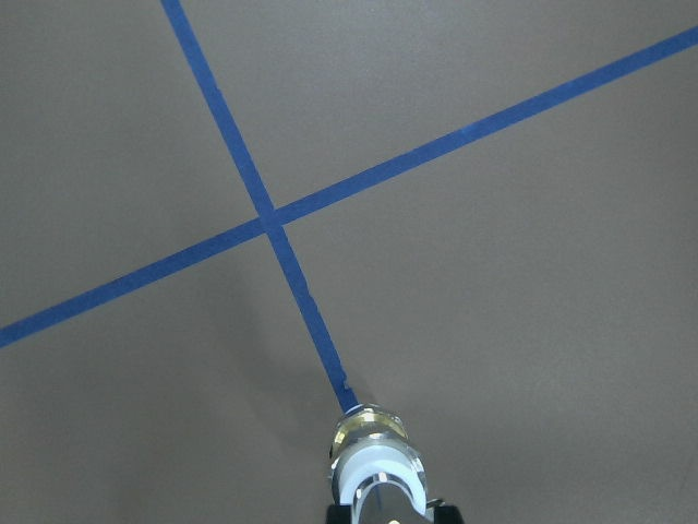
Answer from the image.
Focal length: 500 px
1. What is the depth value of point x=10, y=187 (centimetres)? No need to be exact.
It's 29 centimetres away.
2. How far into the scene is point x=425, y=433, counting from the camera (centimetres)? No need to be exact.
Looks like 29 centimetres.
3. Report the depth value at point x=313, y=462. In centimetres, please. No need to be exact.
It's roughly 29 centimetres from the lens.
